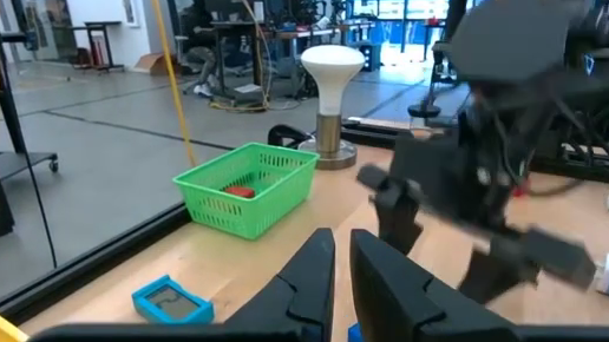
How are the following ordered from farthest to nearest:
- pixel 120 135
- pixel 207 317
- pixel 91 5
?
pixel 91 5 → pixel 120 135 → pixel 207 317

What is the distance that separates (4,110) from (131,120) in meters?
1.292

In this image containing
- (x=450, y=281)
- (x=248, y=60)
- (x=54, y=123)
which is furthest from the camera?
(x=248, y=60)

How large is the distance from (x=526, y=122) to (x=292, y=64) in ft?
15.056

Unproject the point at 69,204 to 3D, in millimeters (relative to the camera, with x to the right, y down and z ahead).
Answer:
(-1410, 202, 2269)

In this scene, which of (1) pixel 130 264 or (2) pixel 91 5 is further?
(2) pixel 91 5

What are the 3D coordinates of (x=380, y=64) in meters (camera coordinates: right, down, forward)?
(0.922, -1.294, 4.647)

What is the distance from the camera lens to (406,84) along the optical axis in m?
4.573

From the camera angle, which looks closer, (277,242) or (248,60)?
(277,242)

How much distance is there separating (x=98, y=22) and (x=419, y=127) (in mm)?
6270

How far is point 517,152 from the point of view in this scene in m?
0.263

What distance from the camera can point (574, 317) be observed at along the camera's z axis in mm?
298

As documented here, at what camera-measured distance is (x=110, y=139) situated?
134.06 inches

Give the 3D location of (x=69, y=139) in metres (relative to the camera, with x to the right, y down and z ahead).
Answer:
(-2.101, -0.279, 3.388)

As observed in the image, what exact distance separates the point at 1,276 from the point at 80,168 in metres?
1.304

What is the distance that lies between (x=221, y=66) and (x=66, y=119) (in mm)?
1723

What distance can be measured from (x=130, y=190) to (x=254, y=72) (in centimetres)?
239.7

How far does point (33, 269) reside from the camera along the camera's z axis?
168.5cm

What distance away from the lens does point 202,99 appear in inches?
186.95

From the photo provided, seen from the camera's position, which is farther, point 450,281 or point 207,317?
point 450,281

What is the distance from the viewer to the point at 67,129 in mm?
3686

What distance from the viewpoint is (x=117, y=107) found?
444.6cm

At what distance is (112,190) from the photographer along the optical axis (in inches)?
96.32
